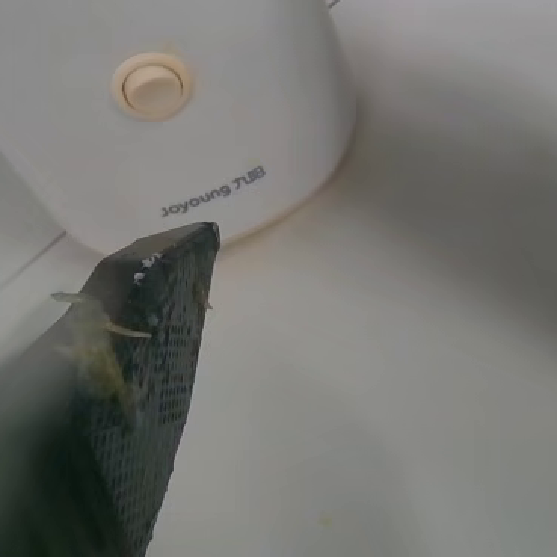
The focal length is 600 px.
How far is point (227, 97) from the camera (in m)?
0.19
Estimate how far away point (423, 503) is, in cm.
15.3
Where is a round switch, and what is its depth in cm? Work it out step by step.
Pixel: (153, 85)
Edge pixels: (112, 87), (190, 87)
Size in the image = 190 - 112 = 78 px
Physical size: about 2.2 cm
Depth = focal length * physical size / size in the image = 600 * 2.2 / 78 = 16.9 cm
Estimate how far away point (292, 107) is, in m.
0.21
